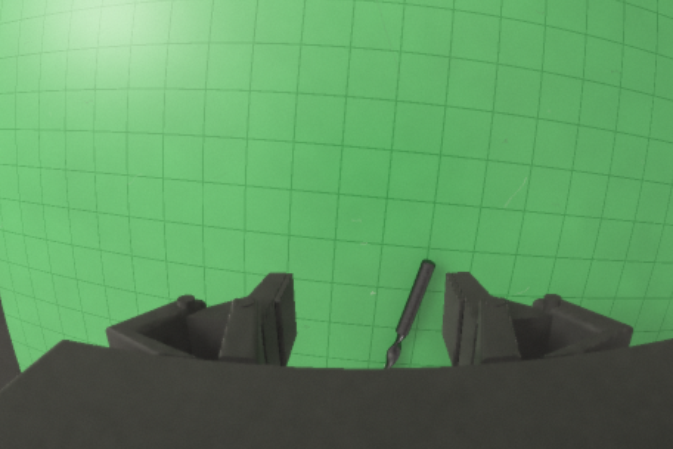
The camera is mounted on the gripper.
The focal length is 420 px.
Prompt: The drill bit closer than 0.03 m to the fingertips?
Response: no

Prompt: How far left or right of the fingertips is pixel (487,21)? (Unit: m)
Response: right by 0.047 m

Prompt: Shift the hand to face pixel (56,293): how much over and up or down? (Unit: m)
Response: left by 0.175 m and down by 0.034 m

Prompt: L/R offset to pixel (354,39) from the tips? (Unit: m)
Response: left by 0.006 m

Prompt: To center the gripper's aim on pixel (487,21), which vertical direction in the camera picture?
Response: up

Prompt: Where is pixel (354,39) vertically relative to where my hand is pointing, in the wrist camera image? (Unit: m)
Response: up by 0.086 m

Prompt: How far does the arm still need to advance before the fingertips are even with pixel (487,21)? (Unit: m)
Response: ~0.051 m

